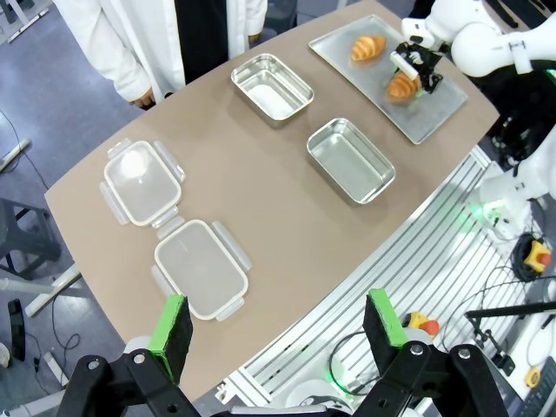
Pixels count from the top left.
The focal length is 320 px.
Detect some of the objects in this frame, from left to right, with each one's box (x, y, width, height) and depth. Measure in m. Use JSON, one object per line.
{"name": "gray stool", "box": [0, 199, 61, 81], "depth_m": 1.297}
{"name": "clear plastic lid", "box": [104, 141, 78, 85], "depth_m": 0.651}
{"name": "clear plastic lid", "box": [155, 220, 93, 100], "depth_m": 0.618}
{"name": "metal baking tray", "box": [231, 54, 83, 74], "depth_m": 0.744}
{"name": "metal baking tray", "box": [307, 118, 88, 86], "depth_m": 0.700}
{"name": "metal baking tray", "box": [308, 15, 159, 129], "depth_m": 0.754}
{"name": "red emergency stop button", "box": [420, 320, 20, 16], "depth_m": 0.646}
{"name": "red emergency stop button", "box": [537, 254, 15, 13], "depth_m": 0.739}

